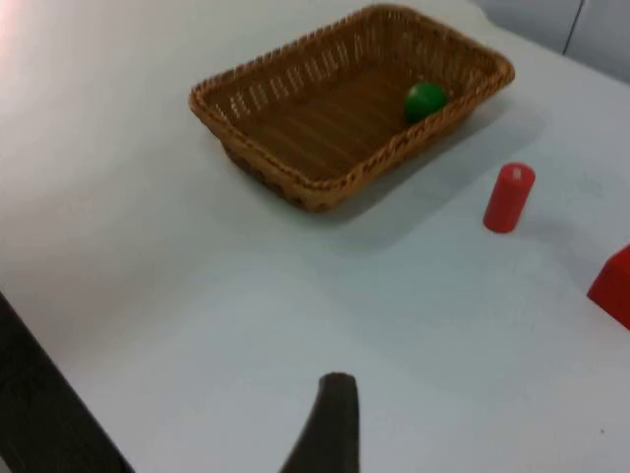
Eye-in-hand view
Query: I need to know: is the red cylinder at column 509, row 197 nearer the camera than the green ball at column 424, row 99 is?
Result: Yes.
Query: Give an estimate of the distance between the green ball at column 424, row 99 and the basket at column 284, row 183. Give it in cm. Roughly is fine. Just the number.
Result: 19
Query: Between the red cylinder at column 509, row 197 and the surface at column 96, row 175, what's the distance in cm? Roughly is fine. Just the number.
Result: 38
